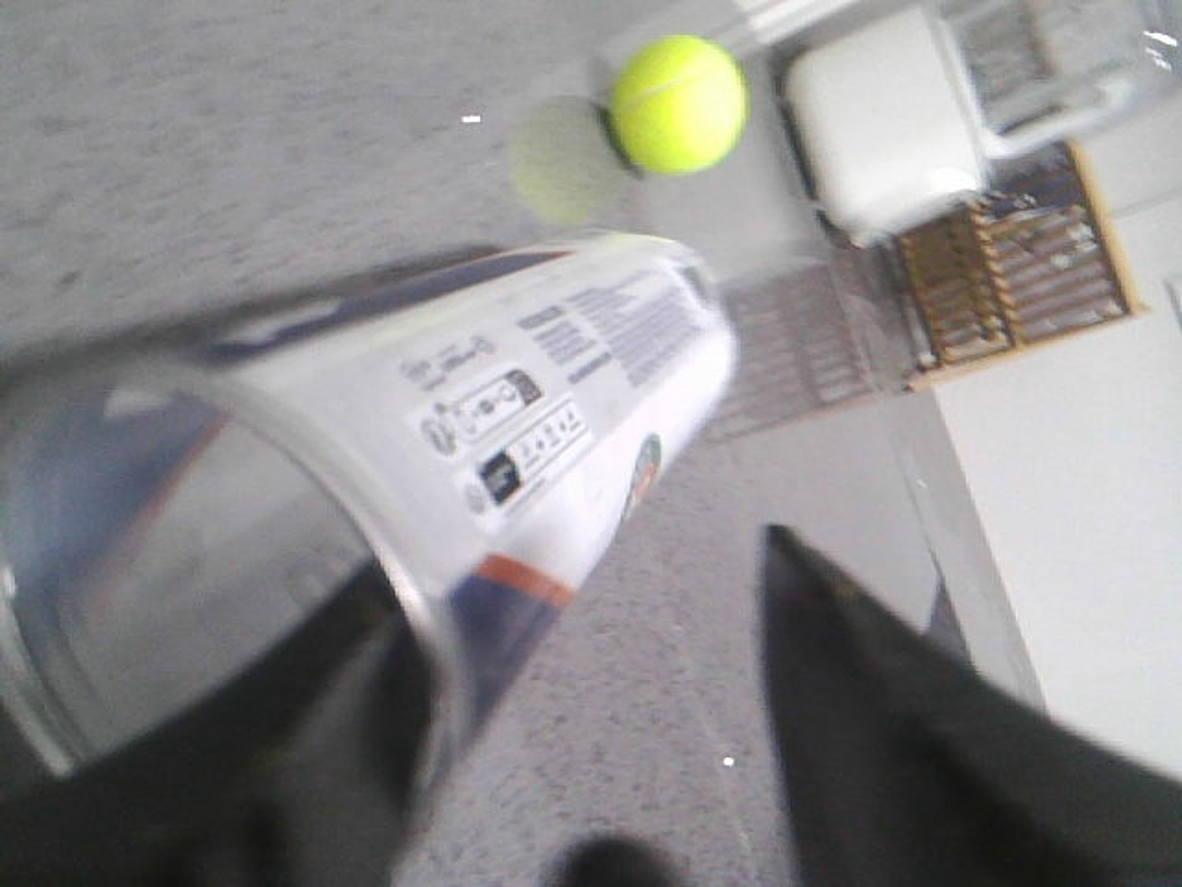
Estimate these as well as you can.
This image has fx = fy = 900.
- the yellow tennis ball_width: 0.07 metres.
